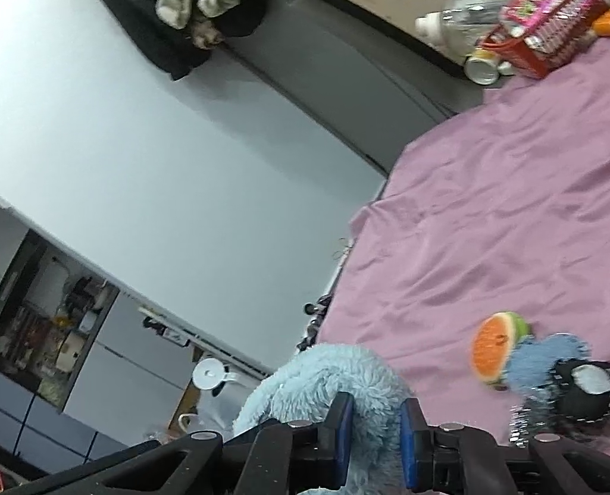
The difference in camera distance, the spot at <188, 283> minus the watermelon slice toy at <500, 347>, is 1.14 meters.
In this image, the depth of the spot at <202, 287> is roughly 1.46 meters.
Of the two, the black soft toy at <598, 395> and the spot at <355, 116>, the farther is the spot at <355, 116>.
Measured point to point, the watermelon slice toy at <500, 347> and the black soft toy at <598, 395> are 0.10 meters apart.
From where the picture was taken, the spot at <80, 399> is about 2.23 meters away.
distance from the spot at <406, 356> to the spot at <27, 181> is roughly 1.34 meters
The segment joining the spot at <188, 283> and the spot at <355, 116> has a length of 0.83 meters.
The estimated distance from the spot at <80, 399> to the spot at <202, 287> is 1.43 meters.
